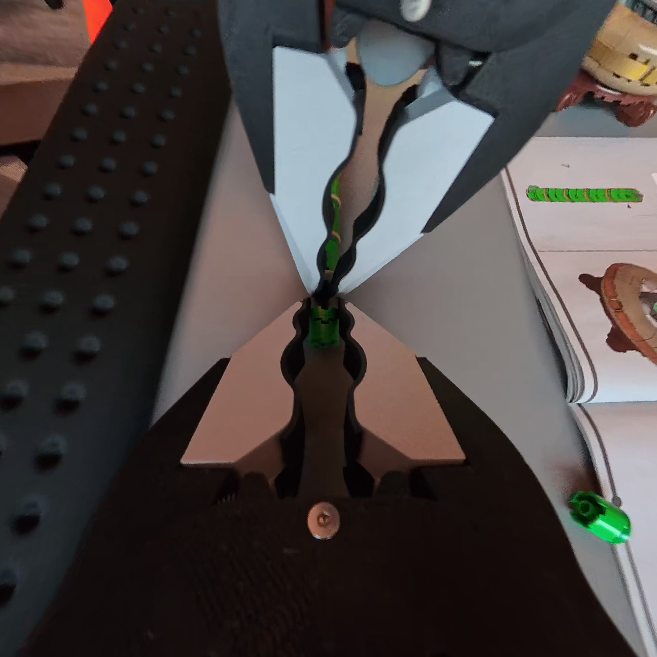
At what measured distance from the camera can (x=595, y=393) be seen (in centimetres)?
13.9

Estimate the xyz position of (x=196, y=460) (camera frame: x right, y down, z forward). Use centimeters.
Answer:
(-3.1, 3.1, 6.4)

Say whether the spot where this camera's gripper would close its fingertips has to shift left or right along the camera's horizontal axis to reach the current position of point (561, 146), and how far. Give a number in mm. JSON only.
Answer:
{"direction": "right", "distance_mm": 177}

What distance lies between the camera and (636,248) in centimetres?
17.8

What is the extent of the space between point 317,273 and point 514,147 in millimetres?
82

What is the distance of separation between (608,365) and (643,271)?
7.8 centimetres

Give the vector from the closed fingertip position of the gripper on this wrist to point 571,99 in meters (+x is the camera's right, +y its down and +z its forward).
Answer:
(0.184, -0.159, 0.054)

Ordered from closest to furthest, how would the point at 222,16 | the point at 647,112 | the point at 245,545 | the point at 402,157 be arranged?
the point at 245,545, the point at 222,16, the point at 402,157, the point at 647,112

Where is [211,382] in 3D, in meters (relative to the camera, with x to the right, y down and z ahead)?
(-0.036, 0.017, 0.085)

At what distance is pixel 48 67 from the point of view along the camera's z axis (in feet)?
3.959

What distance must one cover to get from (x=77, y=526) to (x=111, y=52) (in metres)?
0.284

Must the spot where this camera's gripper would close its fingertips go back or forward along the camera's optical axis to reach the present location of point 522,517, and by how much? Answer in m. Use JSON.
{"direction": "back", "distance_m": 0.099}

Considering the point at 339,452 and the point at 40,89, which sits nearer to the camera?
the point at 339,452

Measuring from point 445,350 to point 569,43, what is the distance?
12.0cm

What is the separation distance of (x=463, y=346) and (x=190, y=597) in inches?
5.99

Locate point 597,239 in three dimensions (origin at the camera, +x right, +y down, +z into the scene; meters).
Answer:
(0.176, -0.058, 0.180)

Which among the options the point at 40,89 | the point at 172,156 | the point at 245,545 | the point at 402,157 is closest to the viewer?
the point at 245,545

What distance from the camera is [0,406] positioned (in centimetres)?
11.7

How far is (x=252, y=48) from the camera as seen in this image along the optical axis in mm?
72

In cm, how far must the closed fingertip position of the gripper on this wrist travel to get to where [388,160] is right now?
7.9

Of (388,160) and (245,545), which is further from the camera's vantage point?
(388,160)

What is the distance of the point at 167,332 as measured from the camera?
5.78 inches

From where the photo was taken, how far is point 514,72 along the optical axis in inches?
2.78

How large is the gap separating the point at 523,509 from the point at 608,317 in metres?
0.158

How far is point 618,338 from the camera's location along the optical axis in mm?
148

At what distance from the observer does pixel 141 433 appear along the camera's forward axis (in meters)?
0.130
